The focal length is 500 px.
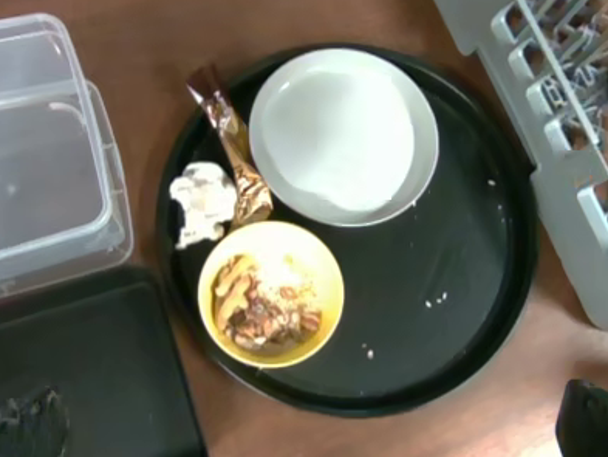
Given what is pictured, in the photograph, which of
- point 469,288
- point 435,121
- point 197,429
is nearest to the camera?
point 197,429

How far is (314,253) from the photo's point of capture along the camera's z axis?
43.8cm

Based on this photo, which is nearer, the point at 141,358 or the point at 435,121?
the point at 141,358

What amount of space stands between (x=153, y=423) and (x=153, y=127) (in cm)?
27.5

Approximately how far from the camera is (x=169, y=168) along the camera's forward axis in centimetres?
46.9

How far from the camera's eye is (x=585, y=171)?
44.0cm

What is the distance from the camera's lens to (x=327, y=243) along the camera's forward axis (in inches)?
18.92

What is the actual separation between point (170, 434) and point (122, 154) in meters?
0.26

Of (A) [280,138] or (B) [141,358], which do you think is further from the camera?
(A) [280,138]

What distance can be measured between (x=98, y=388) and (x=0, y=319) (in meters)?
0.10

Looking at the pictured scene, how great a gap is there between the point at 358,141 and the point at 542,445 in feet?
1.11

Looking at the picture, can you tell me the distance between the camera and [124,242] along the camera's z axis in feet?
1.52

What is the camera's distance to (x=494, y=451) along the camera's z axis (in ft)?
1.48

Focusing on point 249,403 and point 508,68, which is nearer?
point 249,403

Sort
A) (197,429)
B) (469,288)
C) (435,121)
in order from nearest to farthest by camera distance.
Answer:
(197,429) < (469,288) < (435,121)

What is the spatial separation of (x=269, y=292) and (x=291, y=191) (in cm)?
10.1

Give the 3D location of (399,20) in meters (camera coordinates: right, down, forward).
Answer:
(0.108, -0.233, 0.562)

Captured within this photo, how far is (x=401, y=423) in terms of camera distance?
0.45 m

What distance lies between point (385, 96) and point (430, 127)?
0.06m

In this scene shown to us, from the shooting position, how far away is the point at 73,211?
1.531 ft

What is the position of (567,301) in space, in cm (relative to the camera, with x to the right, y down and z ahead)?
(26.4, 7.3, 49.4)

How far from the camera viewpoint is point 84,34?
1.707 ft

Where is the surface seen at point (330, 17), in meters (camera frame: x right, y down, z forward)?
(0.029, -0.232, 0.554)
